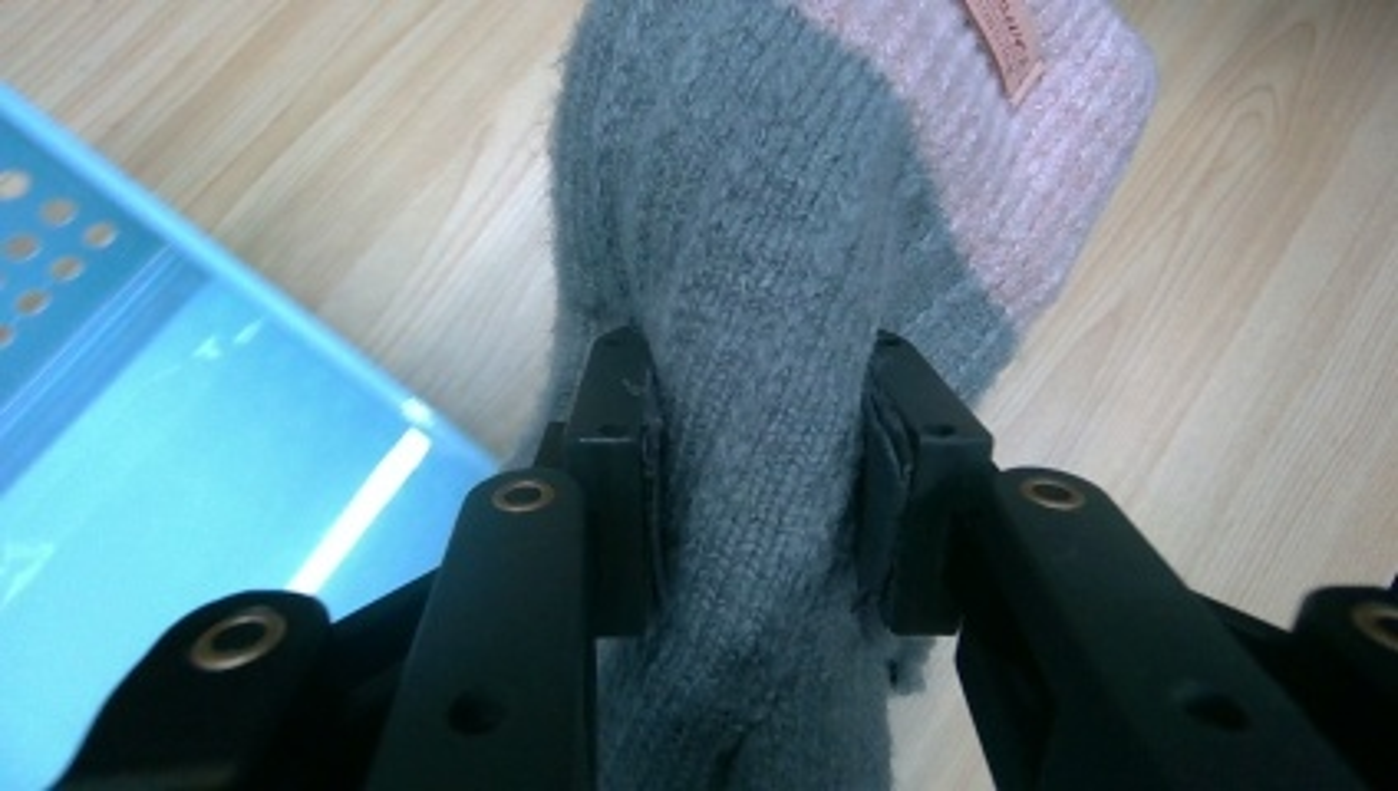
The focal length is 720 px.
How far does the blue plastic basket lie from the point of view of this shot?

~24.7 centimeters

